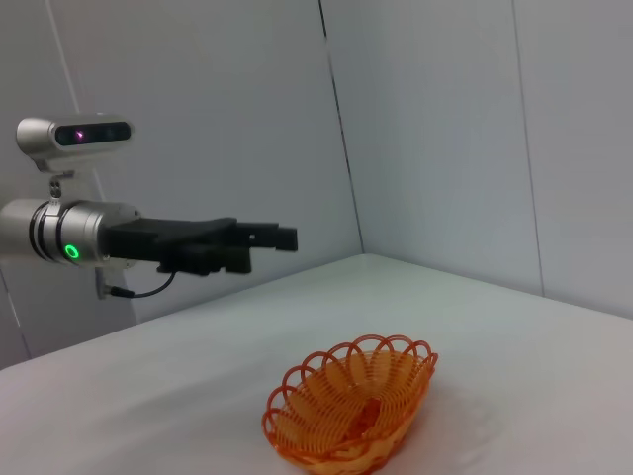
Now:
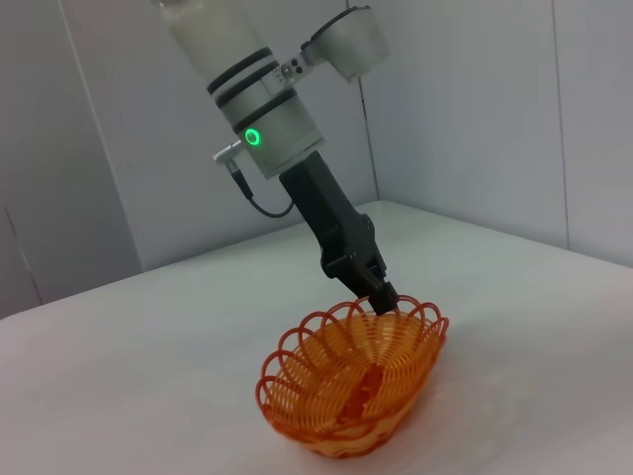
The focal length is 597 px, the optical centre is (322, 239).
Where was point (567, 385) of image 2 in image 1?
[547, 413]
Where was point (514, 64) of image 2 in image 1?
[487, 129]
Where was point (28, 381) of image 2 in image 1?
[32, 426]
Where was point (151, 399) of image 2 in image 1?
[157, 438]
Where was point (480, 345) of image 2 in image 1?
[466, 381]
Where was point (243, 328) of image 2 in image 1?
[241, 371]
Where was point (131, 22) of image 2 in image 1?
[134, 89]
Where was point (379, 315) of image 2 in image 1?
[376, 354]
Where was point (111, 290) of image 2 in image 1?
[107, 341]
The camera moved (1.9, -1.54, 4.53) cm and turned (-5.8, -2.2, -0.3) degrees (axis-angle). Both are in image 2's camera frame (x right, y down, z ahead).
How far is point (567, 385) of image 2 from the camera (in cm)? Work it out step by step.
Same point in image 1: (547, 413)
Lens distortion: small
Without the rotation = (547, 413) rotated by (5.8, 2.2, 0.3) degrees = (567, 352)
Shift in y = 352 - 385 = -33 px
Pixels from centre = 352 - 239 = 113 px
Depth = (focal length × move down - pixels from centre × move ahead) / shift = (597 × (-1.54) - 113 × 4.53) / (-33) = (-919.38 - 511.89) / (-33) = -1431.27 / (-33) = 43.4 cm
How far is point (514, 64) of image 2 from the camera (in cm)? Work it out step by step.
Same point in image 1: (487, 129)
Lens distortion: small
Without the rotation = (487, 129) rotated by (5.8, 2.2, 0.3) degrees = (517, 64)
Shift in x = 517 - 514 = 3 px, too small to triangulate
Depth ≈ 63.3 cm
